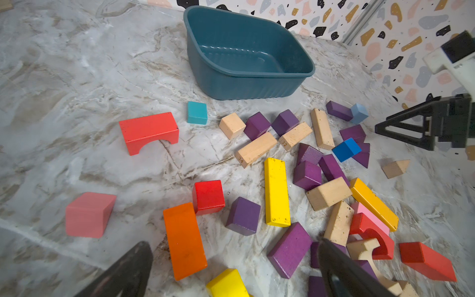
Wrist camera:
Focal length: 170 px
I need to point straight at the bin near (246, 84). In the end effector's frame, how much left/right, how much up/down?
0.7 inches to the right, 2.3 inches up.
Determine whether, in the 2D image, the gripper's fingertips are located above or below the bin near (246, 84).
Below.
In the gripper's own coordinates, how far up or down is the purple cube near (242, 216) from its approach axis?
2.3 inches down.
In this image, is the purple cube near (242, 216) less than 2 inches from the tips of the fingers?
No.
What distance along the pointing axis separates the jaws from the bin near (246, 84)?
8.7 inches.
